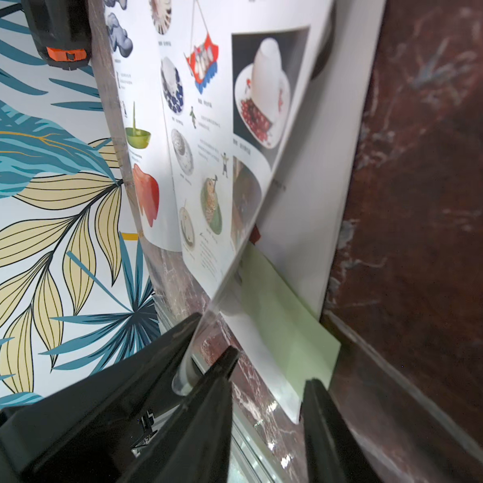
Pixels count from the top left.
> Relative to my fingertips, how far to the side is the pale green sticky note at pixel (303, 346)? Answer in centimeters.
1.6 cm right
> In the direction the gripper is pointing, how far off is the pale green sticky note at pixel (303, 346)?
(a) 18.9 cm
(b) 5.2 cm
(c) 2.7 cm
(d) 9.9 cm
(c)
